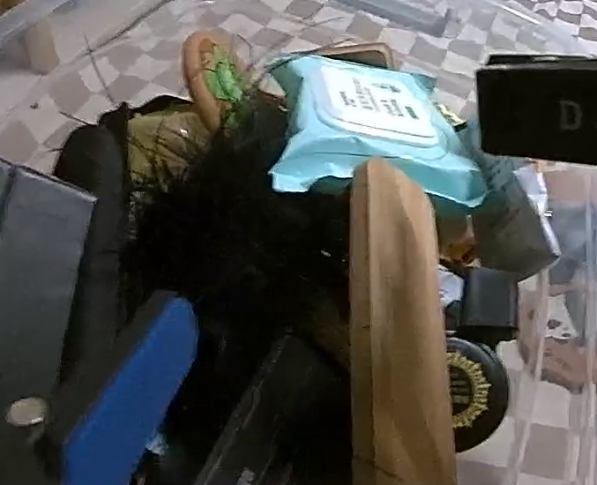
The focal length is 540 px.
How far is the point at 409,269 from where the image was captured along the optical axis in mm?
186

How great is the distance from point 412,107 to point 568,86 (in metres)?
0.187

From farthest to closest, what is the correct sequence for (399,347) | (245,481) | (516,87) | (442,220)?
(442,220) → (399,347) → (245,481) → (516,87)

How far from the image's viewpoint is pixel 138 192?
0.654 ft

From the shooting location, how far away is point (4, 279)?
119 mm

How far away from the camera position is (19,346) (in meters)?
0.118

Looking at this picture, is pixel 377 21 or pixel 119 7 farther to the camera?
pixel 377 21

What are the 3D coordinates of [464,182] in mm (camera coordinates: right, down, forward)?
(75, -27, 236)

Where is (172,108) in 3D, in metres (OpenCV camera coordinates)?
(-0.064, -0.063, 0.258)

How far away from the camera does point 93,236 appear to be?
17.7 cm

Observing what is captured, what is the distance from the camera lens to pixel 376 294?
17.2cm

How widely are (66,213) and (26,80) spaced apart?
127mm

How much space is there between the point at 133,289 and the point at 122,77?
16.1 cm

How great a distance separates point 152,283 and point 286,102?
0.128m

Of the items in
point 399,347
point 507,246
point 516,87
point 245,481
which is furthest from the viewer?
point 507,246

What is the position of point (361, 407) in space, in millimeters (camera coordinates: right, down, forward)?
(16, 48, 152)

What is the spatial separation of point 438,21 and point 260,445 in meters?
0.268

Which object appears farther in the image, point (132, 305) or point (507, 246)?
point (507, 246)

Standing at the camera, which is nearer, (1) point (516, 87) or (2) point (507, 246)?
(1) point (516, 87)

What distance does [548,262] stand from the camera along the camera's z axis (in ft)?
0.655

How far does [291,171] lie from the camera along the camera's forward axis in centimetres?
21.9

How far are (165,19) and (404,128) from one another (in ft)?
0.535

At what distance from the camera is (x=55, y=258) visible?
128 millimetres
